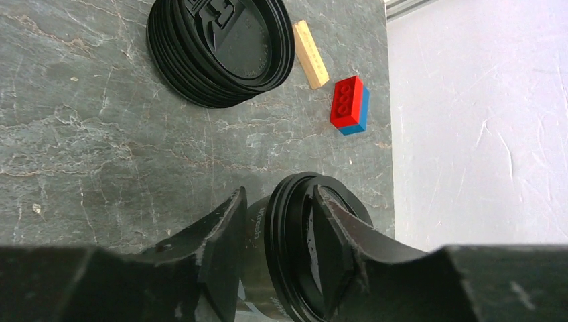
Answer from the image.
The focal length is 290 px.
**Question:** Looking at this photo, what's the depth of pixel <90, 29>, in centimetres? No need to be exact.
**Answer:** 18 cm

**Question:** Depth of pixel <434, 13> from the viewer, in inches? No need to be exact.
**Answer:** 22 in

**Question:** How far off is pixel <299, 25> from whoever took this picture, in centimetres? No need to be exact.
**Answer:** 32 cm

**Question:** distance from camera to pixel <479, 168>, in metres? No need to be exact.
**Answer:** 0.46 m

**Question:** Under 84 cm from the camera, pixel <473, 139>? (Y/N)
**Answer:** Y

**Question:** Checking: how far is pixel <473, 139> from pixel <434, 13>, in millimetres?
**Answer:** 272 mm

